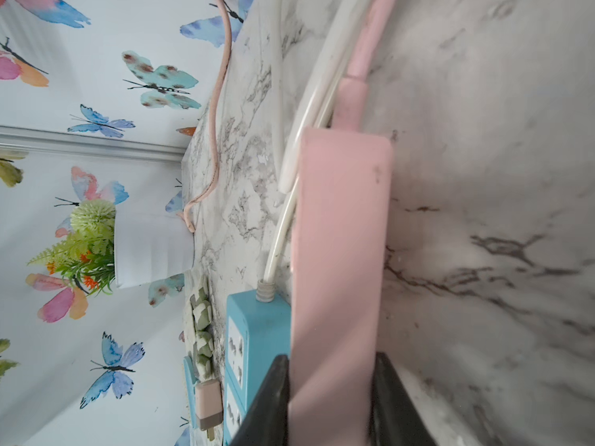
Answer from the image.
* **range to the surface at 509,228:** 65 mm
* **range to the surface at 493,418:** 70 mm
* **depth of the surface at 567,258:** 55 mm
* **the surface at 210,293 z distance from camera:** 400 mm
* **the surface at 483,383 depth estimate:** 73 mm
